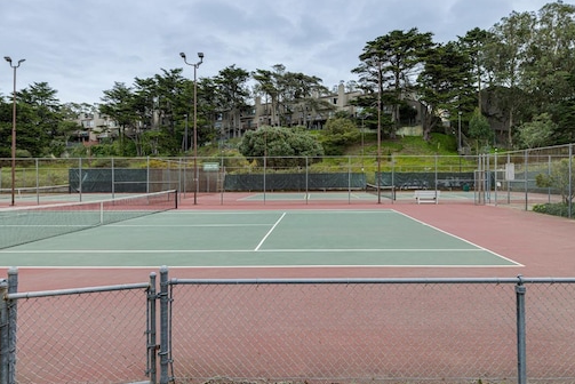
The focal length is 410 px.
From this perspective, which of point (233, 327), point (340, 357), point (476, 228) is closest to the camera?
point (340, 357)

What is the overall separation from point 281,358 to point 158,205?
22073 millimetres

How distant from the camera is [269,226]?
14.7 m

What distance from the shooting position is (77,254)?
32.1 feet

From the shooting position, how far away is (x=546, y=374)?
11.9 ft

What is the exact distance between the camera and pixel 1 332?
10.8 ft

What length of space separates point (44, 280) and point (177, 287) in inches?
98.2

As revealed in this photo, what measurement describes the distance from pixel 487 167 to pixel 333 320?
20555 mm

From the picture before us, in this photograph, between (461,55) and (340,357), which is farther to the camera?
(461,55)

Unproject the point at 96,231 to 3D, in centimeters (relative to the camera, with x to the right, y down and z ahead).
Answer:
(-627, 129, 1391)

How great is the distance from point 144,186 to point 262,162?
54.5ft

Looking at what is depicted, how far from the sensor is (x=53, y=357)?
14.3ft

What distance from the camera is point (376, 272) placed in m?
7.31

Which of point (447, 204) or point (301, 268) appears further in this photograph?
point (447, 204)

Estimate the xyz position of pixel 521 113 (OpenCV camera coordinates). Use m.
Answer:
(37.57, -12.54, 63.01)

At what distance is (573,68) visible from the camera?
5389 cm

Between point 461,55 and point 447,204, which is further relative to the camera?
point 461,55

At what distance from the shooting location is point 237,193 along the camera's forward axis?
38.3 m

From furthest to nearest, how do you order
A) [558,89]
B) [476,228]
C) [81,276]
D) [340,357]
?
[558,89]
[476,228]
[81,276]
[340,357]

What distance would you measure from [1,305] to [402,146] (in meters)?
66.6

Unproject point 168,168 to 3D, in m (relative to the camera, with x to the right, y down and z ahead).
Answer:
(-9.26, -1.86, 32.55)

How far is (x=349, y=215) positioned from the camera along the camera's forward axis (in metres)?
18.4

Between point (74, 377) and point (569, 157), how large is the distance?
18560 millimetres
